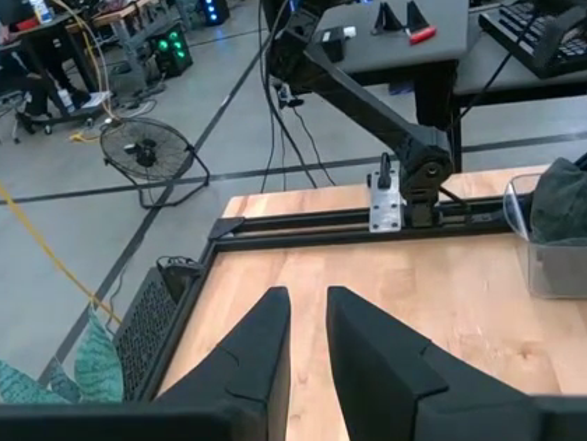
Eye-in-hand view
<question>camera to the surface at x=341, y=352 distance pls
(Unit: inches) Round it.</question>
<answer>about 4 in</answer>
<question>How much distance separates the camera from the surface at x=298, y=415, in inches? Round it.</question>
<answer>about 21 in</answer>
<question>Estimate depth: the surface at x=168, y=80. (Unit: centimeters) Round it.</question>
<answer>about 515 cm</answer>
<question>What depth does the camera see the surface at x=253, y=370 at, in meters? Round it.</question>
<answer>about 0.07 m</answer>
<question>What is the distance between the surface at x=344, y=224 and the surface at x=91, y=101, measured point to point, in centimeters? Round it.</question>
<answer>about 470 cm</answer>
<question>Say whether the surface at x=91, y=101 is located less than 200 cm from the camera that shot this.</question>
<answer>no</answer>
